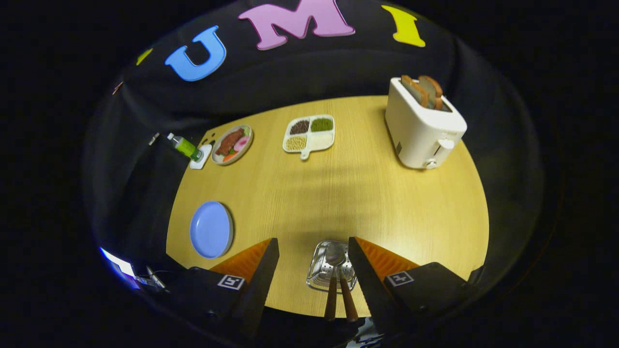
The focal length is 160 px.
(1) What distance is the white toaster at pixel (421, 128) from the camera at (cm)? Answer in JSON.
Solution: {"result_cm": 21.4}
(2) Which is the far one, the green bottle at pixel (185, 147) or the round wooden worktop at pixel (368, 194)? Answer in JSON.
Solution: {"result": "green bottle"}
(3) Which is further into the scene, the blue plate at pixel (211, 229) or pixel (420, 159)? Answer in JSON.
Solution: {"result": "blue plate at pixel (211, 229)"}
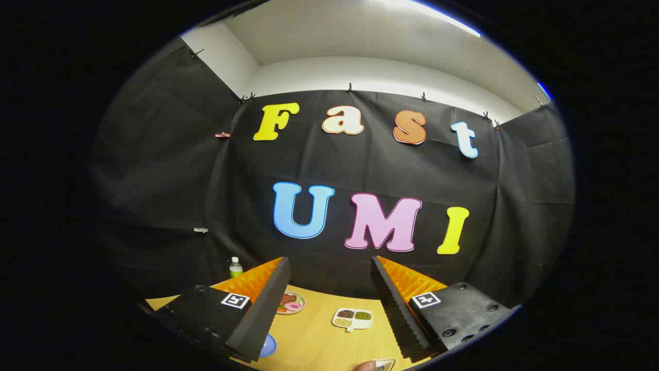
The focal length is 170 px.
(4) What distance is pixel (376, 142) from the camera at (cm)? Answer in JSON.
Solution: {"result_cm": 86.2}
(5) Which is the far one, the white divided dish at pixel (352, 317) or pixel (307, 197)? Answer in JSON.
Solution: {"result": "pixel (307, 197)"}
(6) Which is further into the scene, pixel (332, 180) or the small bottle at pixel (236, 268)? Answer in JSON.
Solution: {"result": "pixel (332, 180)"}
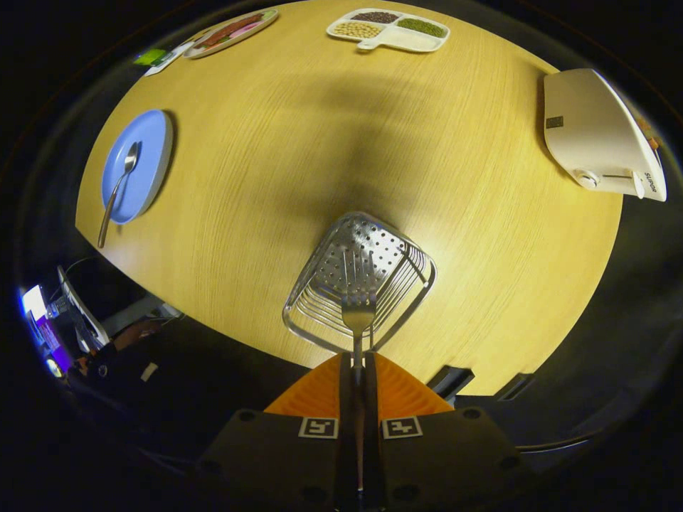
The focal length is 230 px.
(7) What distance is pixel (290, 263) from the camera at (cm)? Answer in JSON.
Solution: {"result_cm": 25.4}
(8) Which is the far one, pixel (423, 367) or pixel (461, 239)? Answer in JSON.
Solution: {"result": "pixel (423, 367)"}
(9) Which is further into the scene, pixel (416, 388) or pixel (482, 252)? Answer in JSON.
Solution: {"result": "pixel (482, 252)"}
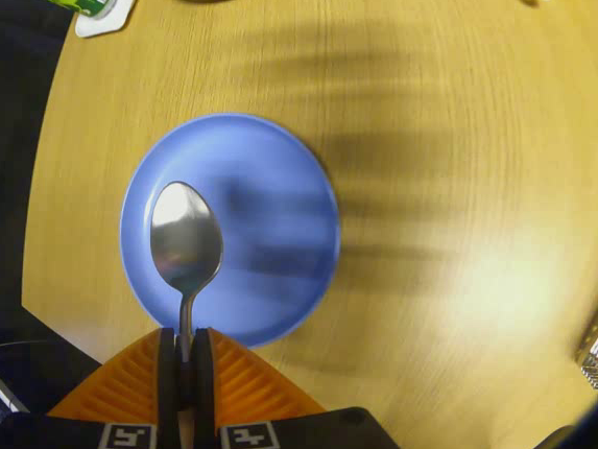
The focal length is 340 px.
(10) What distance is the white coaster at pixel (115, 3) from the camera at (cm)? Answer in JSON.
Solution: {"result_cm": 34.9}
(11) Which is the far one, the round wooden table at pixel (400, 123) or pixel (102, 391)? Answer in JSON.
Solution: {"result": "round wooden table at pixel (400, 123)"}
(12) Which is further into the scene, pixel (70, 28) or pixel (421, 100)? Answer in JSON.
Solution: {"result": "pixel (70, 28)"}
